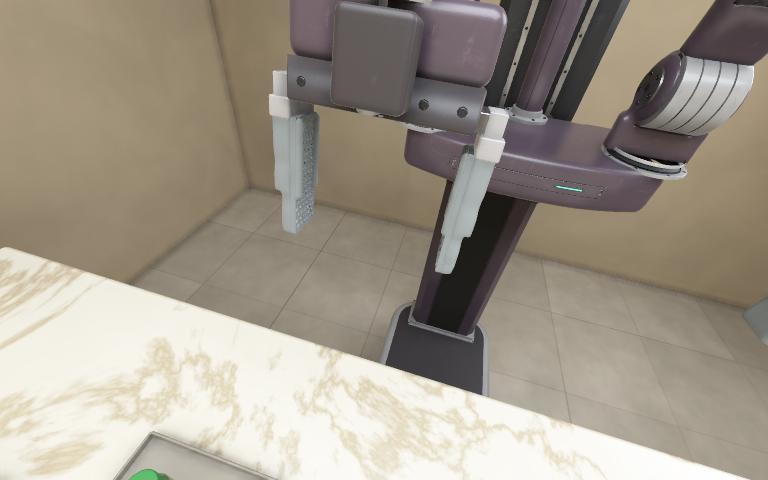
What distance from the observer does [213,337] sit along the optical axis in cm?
41.9

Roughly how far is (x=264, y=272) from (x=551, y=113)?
1519 millimetres

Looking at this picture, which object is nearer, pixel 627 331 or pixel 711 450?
pixel 711 450

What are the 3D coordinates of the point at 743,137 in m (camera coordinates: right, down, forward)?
(1.585, -0.452, 1.356)

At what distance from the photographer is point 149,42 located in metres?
1.360

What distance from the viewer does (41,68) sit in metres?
1.041

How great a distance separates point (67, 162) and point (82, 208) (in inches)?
7.52

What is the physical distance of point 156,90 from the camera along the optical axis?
144.4cm

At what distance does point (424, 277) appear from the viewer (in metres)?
1.085

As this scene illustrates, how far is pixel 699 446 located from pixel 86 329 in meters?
1.973

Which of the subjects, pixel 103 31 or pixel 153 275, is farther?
pixel 153 275

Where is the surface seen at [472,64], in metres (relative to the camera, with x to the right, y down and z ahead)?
(0.037, -0.073, 0.128)

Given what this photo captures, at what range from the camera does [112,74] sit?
4.105 feet

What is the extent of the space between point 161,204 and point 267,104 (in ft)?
2.707

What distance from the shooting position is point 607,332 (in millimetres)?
1610

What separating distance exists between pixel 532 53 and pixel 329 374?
2.265ft

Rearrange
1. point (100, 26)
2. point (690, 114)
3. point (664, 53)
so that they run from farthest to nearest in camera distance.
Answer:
1. point (664, 53)
2. point (100, 26)
3. point (690, 114)

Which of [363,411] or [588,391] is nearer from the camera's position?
[363,411]

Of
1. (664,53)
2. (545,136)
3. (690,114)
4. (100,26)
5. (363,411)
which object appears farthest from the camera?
(664,53)

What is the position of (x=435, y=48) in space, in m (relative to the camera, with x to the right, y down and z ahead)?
(0.022, -0.080, 0.129)

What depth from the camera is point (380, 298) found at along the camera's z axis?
1636 millimetres

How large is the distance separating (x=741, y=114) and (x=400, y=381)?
1.899 metres

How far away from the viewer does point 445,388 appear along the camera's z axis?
0.397 metres
